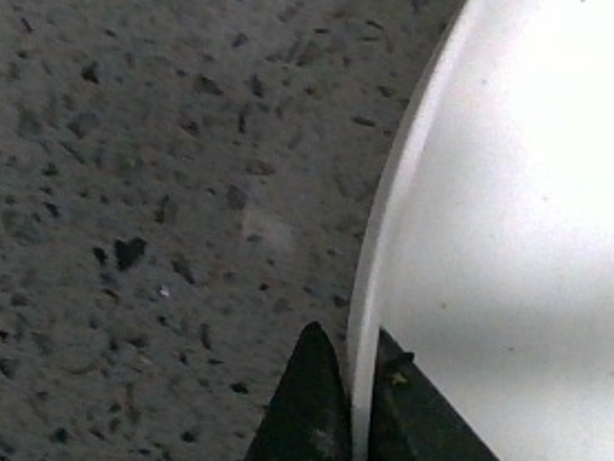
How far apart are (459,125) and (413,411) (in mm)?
36

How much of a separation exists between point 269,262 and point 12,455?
1.46 inches

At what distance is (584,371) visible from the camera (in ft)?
0.379

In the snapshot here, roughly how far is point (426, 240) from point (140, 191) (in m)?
0.034

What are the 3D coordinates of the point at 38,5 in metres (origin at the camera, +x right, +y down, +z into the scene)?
(-0.029, -0.025, 0.094)

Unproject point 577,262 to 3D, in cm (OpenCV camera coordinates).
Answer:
(3.4, 0.4, 11.3)

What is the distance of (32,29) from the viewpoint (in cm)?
9.5

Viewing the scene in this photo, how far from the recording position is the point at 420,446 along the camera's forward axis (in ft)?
0.260

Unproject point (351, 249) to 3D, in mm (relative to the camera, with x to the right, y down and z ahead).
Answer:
(5, 2, 109)

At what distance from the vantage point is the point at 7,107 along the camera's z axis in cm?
9.5

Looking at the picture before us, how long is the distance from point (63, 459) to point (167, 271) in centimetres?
2.5

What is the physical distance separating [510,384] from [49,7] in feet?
0.233

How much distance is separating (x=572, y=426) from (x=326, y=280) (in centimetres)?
3.7

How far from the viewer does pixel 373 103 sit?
107mm

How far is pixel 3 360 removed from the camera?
99 millimetres

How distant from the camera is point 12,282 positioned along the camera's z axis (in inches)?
3.86

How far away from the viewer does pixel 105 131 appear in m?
0.098

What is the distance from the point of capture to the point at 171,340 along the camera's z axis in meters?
0.104
